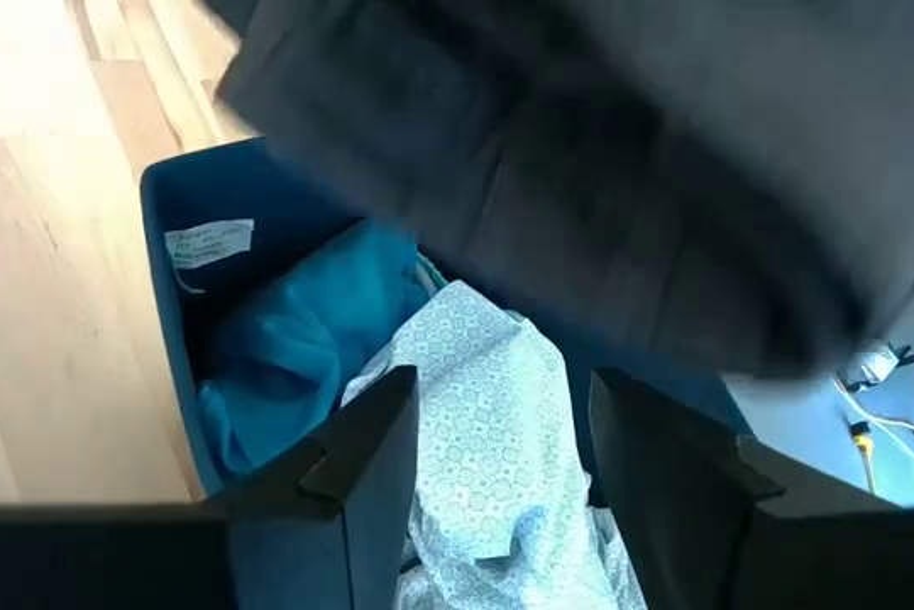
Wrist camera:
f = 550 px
The horizontal and vertical correction to target the white patterned cloth at (513, 549) is 1 inch to the right and 5 inches down.
To be level with the white patterned cloth at (513, 549), the gripper must still advance 3 inches.
The turquoise garment at (303, 336) lies roughly 9 inches from the fingertips.
